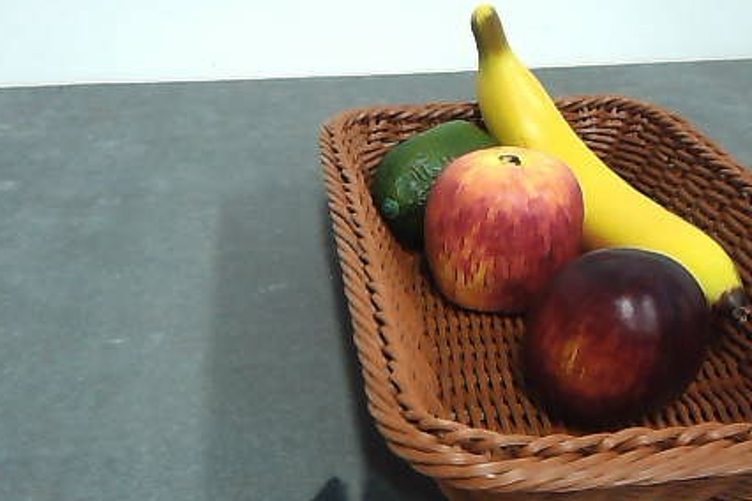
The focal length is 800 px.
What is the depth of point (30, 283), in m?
0.413
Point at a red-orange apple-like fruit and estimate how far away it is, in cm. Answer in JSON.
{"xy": [505, 209], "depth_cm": 32.9}
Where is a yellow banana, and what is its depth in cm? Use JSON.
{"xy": [521, 113], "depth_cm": 41.1}
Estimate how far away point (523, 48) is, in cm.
72.6
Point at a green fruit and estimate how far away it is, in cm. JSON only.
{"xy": [406, 173], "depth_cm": 39.4}
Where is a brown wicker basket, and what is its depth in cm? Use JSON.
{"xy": [724, 473], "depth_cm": 21.7}
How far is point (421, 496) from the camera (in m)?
0.284
